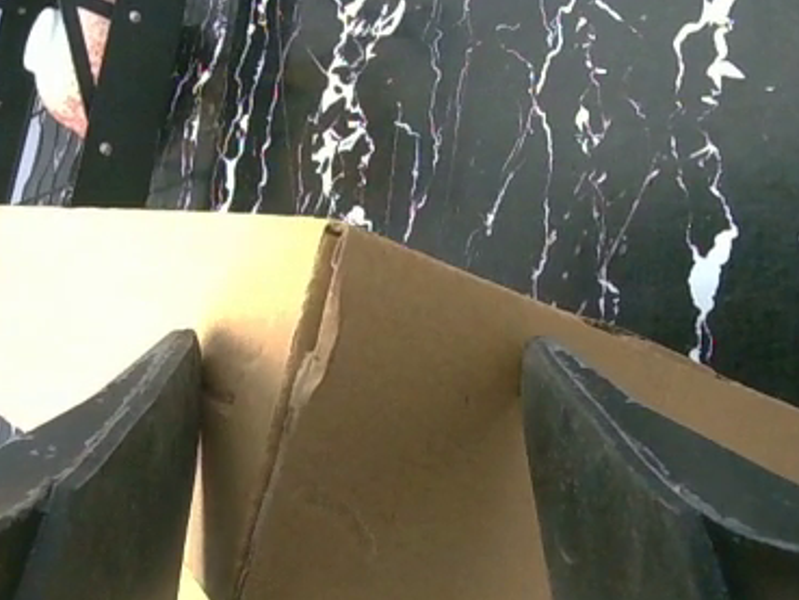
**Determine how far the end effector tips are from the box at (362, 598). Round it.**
~4 centimeters

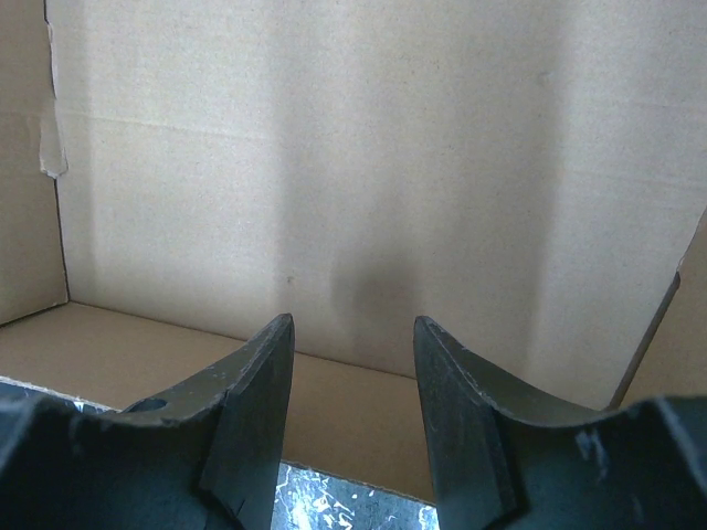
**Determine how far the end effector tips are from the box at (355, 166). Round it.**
~6 centimeters

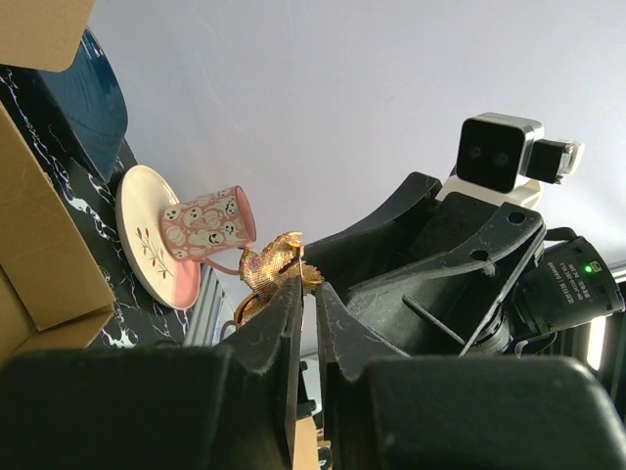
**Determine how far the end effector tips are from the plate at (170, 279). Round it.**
~43 centimeters

